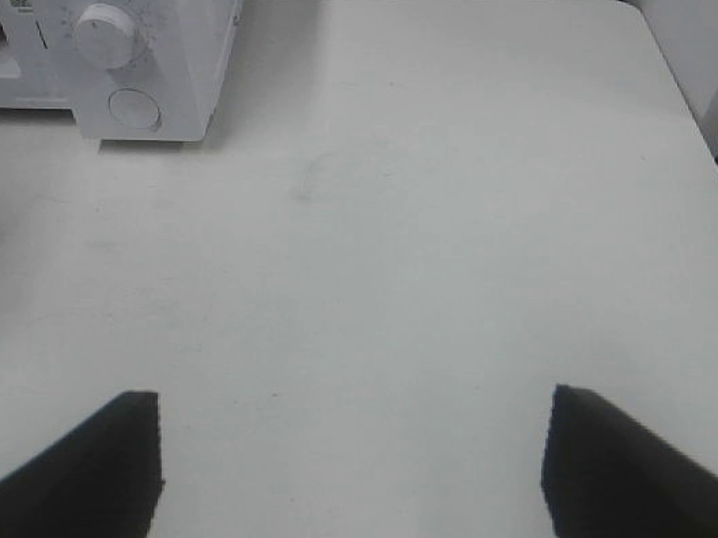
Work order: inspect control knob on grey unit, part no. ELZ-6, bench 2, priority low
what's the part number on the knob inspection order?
ELZ-6
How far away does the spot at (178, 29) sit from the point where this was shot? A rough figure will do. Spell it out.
Four hundred forty millimetres.
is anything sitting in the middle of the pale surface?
no, it's empty
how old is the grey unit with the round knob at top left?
can't tell from the photo
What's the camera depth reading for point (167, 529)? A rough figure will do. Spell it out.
Three hundred forty-three millimetres.
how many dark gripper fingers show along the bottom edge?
two
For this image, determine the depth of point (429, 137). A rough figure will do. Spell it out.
Five hundred forty-seven millimetres.
